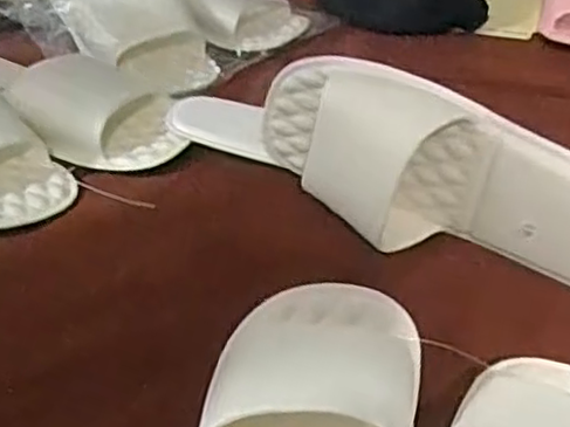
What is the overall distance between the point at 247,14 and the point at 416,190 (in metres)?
0.334

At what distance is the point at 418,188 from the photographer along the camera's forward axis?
0.515 meters

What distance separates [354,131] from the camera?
0.479 metres

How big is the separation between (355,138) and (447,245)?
0.093 m

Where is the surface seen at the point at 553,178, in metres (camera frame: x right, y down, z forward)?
(0.145, -0.019, 0.451)

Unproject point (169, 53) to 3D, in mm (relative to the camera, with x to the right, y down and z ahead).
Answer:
(-107, -146, 717)

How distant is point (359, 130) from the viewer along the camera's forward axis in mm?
475

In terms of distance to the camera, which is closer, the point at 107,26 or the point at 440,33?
the point at 107,26

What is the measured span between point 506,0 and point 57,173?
1.668ft

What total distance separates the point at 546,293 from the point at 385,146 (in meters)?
0.129

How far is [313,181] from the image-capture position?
52.0cm

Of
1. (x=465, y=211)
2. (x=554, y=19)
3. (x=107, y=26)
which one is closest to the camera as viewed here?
(x=465, y=211)

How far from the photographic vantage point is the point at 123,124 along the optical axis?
621mm

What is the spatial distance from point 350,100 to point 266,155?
0.371ft

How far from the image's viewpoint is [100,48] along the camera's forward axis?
696mm

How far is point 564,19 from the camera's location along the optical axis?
0.782 metres

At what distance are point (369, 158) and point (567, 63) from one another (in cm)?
35.4

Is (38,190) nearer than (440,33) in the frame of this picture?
Yes

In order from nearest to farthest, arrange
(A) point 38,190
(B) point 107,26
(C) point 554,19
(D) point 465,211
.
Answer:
(D) point 465,211 → (A) point 38,190 → (B) point 107,26 → (C) point 554,19

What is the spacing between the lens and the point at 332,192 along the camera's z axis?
1.661 feet

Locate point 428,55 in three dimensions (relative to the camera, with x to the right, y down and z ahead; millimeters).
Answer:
(133, -148, 767)

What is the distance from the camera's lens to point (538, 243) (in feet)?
1.559
